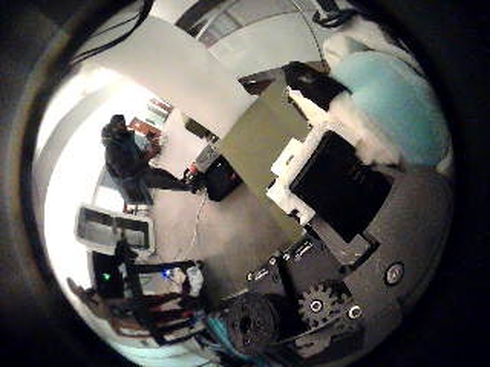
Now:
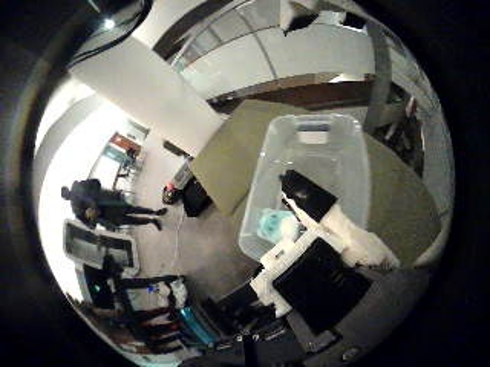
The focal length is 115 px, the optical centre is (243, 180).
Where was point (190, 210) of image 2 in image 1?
[213, 194]
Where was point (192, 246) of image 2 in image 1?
[212, 232]
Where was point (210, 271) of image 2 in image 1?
[230, 259]
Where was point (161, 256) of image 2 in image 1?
[179, 242]
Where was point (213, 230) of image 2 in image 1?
[237, 216]
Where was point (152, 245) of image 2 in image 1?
[170, 231]
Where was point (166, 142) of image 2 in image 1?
[189, 121]
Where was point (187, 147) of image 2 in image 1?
[213, 127]
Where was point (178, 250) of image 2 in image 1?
[197, 234]
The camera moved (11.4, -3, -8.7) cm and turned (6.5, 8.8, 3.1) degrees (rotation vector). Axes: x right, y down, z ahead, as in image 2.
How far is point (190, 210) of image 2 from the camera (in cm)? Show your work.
In image 1: (213, 194)
Lens distortion: small
Without the rotation = (213, 194) rotated by (-6.5, -8.8, -3.1) degrees = (194, 211)
Shift in x = 194 - 190 = 4 px, too small to triangulate
Estimated depth ≈ 127.3 cm
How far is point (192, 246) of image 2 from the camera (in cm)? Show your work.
In image 1: (212, 232)
Lens distortion: too large to triangulate
Estimated depth ≈ 119.7 cm
